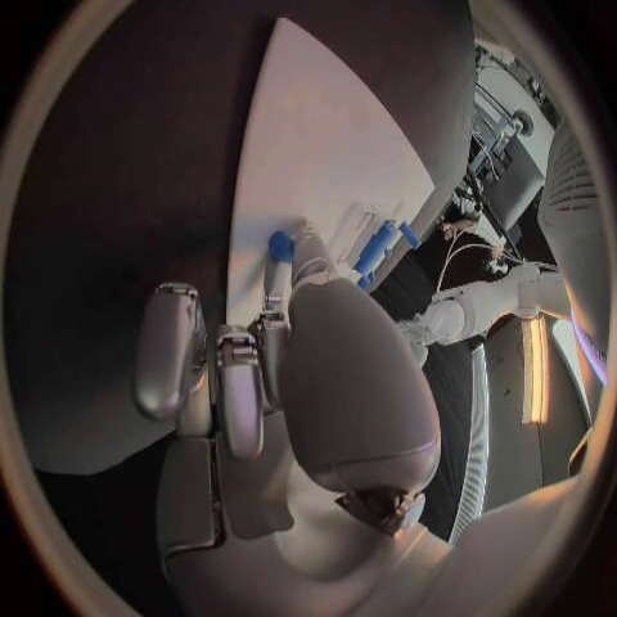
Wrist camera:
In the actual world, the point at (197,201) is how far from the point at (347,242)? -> Around 0.138 m.
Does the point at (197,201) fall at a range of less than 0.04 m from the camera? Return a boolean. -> False
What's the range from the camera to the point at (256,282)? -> Around 0.134 m.
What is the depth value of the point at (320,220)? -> Around 0.132 m.
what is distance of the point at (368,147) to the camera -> Around 0.101 m.
